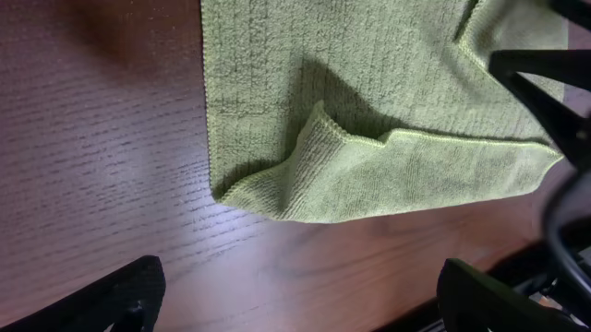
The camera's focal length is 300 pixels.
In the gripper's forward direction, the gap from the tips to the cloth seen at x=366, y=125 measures 12.1 cm.
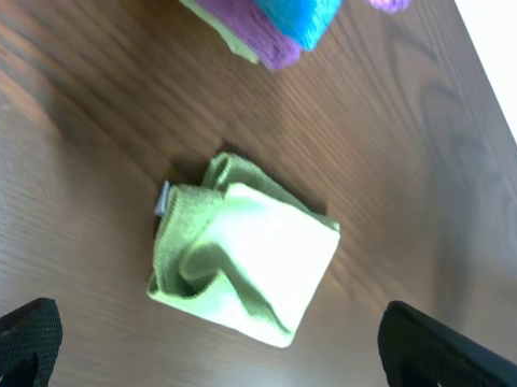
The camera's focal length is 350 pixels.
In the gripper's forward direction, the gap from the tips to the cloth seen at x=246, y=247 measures 14.0 cm.
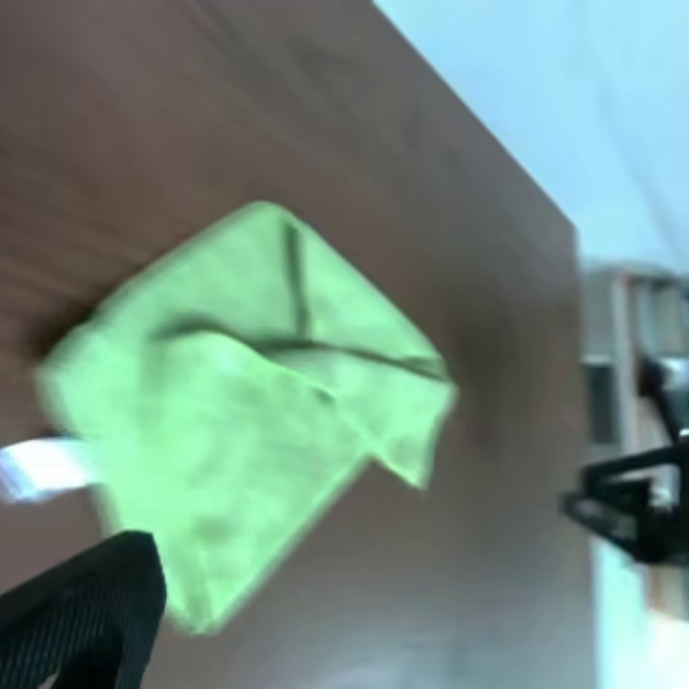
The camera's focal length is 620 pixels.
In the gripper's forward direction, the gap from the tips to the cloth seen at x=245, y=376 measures 23.2 cm.
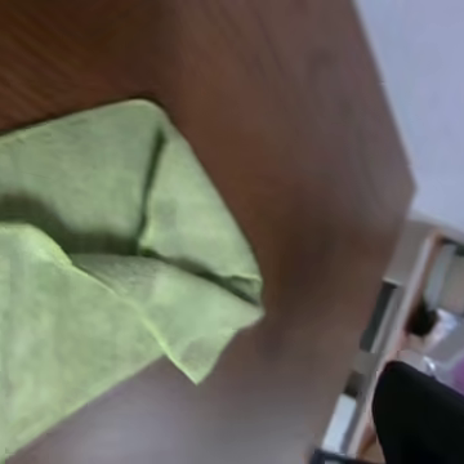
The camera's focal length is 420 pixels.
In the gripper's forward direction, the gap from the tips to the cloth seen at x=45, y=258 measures 11.8 cm.
